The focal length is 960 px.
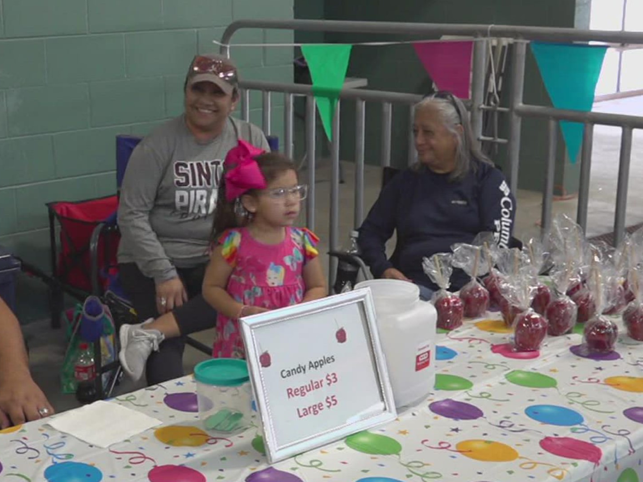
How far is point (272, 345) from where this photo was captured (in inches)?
57.3

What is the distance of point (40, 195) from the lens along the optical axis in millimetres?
4241

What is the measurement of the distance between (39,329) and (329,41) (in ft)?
15.8

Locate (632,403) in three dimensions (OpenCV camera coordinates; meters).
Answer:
(0.54, 0.28, 1.67)

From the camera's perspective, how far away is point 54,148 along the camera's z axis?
424cm

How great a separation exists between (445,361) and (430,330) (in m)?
0.24

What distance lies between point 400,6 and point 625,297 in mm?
5979

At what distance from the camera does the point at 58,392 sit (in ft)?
11.5

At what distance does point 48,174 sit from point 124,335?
1576mm

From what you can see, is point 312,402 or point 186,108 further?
point 186,108

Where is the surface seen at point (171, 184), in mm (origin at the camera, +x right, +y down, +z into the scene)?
(-498, -188, 3206)

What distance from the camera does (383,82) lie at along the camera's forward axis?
26.3 feet

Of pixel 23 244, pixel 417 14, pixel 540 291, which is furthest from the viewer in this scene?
pixel 417 14

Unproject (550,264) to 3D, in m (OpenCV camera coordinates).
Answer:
(0.57, 0.06, 2.40)

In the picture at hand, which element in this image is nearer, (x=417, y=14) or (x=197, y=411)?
(x=197, y=411)

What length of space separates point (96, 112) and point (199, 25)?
0.67 m

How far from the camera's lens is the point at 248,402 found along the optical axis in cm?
154

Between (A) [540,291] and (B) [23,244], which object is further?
(B) [23,244]

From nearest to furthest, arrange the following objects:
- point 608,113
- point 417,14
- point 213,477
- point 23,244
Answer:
point 213,477
point 608,113
point 23,244
point 417,14

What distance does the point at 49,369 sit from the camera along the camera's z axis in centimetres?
375

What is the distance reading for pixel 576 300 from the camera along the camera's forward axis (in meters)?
2.09

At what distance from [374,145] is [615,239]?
509cm

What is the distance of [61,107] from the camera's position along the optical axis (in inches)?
166
